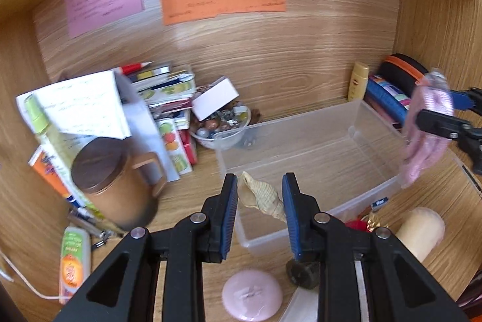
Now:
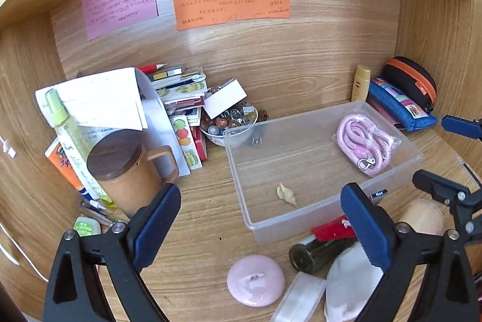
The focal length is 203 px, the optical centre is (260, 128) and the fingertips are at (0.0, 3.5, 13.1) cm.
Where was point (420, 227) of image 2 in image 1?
[420, 238]
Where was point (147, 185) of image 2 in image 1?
[134, 194]
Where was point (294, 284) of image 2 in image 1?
[294, 300]
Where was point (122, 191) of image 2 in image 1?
[108, 202]
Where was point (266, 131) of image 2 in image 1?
[259, 133]
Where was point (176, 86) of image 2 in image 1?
[162, 86]
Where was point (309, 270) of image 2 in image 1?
[307, 285]
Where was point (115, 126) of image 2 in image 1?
[97, 133]
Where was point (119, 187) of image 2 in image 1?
[105, 198]
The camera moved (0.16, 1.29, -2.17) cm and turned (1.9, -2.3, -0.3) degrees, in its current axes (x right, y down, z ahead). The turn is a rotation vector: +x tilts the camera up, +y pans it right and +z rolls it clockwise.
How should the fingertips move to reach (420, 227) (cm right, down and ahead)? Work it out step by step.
In image 1: (420, 238)
Lens distortion: too large to triangulate
Depth by eye ≈ 16.2 cm
Right of the camera ≈ 18.9 cm
Down from the camera ≈ 11.7 cm
From the fingertips = (right, down, depth) − fingertips = (18.9, 11.7, 16.2) − (0.0, 3.5, 13.1) = (18.9, 8.2, 3.1) cm
If I closed now, would that point be between the fingertips? no
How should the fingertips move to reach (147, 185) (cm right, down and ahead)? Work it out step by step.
In image 1: (134, 194)
Lens distortion: too large to triangulate
Depth by eye ≈ 23.1 cm
Right of the camera ≈ -15.0 cm
Down from the camera ≈ 7.5 cm
From the fingertips = (right, down, depth) − fingertips = (-15.0, 7.5, 23.1) − (0.0, 3.5, 13.1) = (-15.0, 4.0, 10.0) cm
If I closed now, would that point be between the fingertips? no
